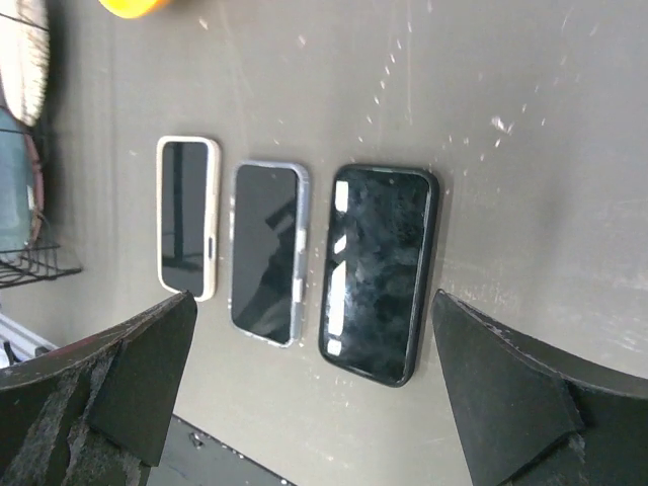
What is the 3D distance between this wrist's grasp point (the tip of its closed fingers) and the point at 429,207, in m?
0.13

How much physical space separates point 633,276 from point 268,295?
0.802 feet

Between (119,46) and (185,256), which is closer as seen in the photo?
(185,256)

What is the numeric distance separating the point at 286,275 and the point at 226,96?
167 mm

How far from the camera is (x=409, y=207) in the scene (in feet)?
0.84

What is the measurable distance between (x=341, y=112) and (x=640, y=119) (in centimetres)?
17.5

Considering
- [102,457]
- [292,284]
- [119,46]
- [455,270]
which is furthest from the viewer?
[119,46]

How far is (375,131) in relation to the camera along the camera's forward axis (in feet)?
0.90

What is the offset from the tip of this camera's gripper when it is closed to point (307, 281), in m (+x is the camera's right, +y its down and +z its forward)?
(-0.010, 0.009, 0.172)

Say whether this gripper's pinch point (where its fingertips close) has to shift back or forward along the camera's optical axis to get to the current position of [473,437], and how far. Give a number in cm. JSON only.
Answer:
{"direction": "back", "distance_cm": 3.8}

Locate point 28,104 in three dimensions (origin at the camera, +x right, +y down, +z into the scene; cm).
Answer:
(-35.5, -17.0, 47.1)

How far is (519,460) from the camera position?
0.282 feet

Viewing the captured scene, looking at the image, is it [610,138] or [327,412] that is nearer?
[610,138]

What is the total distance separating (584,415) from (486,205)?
19.2cm

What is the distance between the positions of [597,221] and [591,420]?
7.28 inches

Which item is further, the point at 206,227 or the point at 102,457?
the point at 206,227

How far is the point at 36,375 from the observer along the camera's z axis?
0.07m

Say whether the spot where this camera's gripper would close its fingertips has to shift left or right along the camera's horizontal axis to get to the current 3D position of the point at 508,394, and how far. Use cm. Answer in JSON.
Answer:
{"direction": "right", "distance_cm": 4.6}

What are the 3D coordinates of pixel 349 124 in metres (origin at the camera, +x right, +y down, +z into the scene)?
(0.019, -0.088, 0.285)

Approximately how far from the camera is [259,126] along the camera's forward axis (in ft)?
1.08

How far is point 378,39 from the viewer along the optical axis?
0.874ft

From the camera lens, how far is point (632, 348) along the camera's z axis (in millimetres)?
209

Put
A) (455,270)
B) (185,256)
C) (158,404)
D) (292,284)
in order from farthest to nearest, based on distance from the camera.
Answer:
1. (185,256)
2. (292,284)
3. (455,270)
4. (158,404)

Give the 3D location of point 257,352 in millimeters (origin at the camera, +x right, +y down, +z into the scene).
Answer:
(-60, 97, 360)

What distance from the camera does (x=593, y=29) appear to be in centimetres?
20.3

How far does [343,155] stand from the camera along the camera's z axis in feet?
0.95

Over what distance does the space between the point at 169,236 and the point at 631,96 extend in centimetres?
37.1
